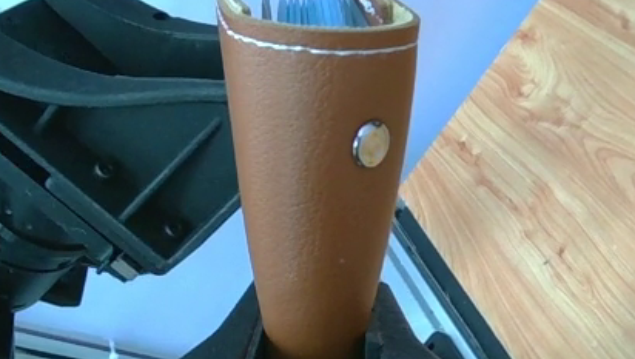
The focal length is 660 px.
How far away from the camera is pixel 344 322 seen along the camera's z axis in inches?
4.16

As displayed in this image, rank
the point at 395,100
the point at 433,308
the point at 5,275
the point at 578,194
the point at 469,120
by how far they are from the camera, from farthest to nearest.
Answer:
the point at 469,120
the point at 433,308
the point at 578,194
the point at 5,275
the point at 395,100

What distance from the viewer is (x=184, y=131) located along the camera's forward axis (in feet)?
0.705

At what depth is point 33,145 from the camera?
20.9cm

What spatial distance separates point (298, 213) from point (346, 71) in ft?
0.072

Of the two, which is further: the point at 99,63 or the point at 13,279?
the point at 13,279

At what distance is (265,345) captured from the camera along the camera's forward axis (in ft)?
0.353

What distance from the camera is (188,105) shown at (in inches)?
8.38

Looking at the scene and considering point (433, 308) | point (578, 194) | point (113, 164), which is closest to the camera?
point (113, 164)

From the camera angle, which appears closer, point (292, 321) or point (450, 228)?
point (292, 321)

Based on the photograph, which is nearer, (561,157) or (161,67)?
(161,67)

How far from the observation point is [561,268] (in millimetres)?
503

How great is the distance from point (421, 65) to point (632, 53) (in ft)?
0.703

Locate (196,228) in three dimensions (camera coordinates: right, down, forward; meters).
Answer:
(-0.040, 0.017, 0.224)

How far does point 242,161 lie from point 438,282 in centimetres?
53.8

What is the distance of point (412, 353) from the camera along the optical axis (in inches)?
3.89

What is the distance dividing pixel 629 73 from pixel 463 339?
0.846 ft

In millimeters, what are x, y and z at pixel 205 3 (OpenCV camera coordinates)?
(-95, -151, 587)

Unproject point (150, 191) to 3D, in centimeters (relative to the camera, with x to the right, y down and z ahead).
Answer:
(-5.4, 0.4, 21.8)

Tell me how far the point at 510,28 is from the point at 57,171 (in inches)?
22.40

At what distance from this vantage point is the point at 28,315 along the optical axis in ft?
2.263

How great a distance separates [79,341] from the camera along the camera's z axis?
723mm

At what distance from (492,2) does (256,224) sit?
615 mm
